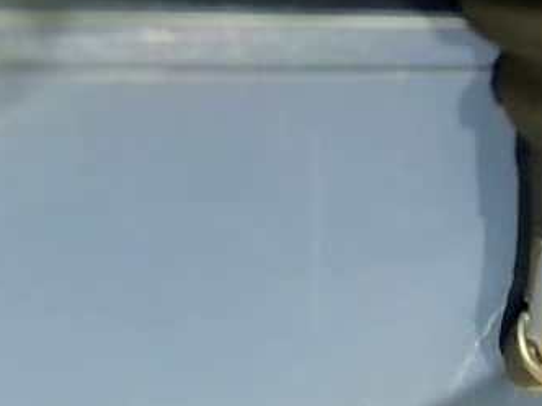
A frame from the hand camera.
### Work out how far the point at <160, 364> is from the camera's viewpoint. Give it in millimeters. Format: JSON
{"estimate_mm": 77}

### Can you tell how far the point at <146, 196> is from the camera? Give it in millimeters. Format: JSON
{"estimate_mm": 68}

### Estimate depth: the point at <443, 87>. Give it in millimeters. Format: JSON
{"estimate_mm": 71}

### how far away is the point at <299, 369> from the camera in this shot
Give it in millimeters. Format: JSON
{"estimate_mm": 84}

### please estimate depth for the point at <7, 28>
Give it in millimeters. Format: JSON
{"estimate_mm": 59}

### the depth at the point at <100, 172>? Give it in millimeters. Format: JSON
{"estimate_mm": 66}

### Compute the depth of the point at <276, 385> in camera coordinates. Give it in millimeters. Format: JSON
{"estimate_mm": 84}

